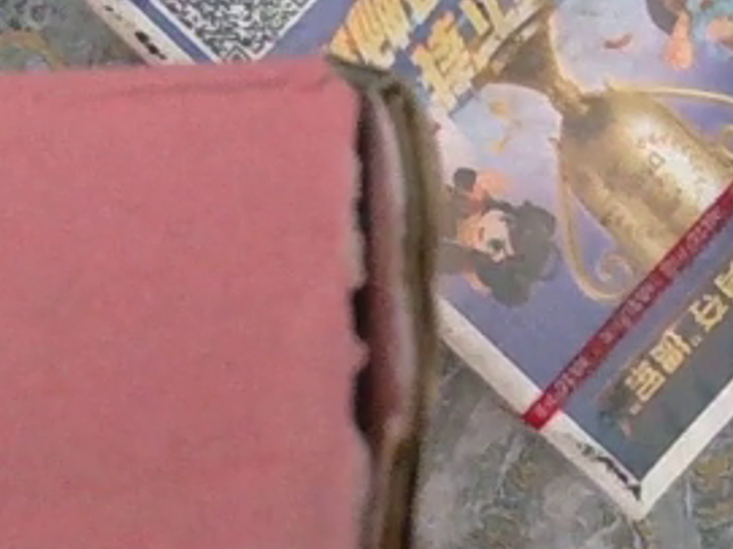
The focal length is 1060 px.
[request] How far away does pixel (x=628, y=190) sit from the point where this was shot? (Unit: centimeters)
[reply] Pixel (x=628, y=190) sits about 12.3 centimeters away.
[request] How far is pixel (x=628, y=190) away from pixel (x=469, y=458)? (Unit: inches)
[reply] Estimated: 1.7 inches.
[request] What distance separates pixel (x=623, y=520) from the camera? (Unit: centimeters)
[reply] Roughly 14.6 centimeters.
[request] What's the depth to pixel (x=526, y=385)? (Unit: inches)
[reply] Maybe 4.8 inches.
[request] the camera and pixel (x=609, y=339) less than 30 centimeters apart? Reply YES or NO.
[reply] YES
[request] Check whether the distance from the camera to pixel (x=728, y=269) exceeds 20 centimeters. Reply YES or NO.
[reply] NO
